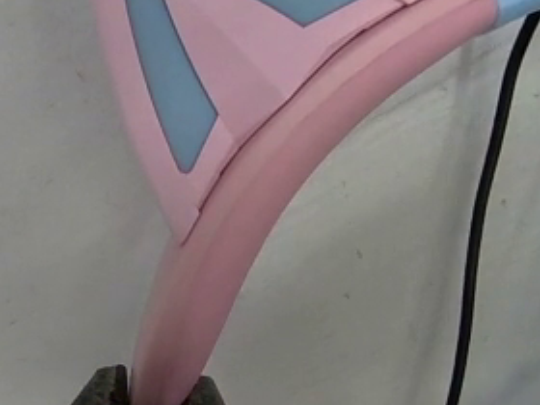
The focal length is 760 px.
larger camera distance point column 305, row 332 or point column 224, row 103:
point column 305, row 332
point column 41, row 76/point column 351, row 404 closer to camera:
point column 41, row 76
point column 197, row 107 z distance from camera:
114 mm
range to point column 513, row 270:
187 mm
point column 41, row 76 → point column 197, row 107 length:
49 mm
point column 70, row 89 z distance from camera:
150 mm
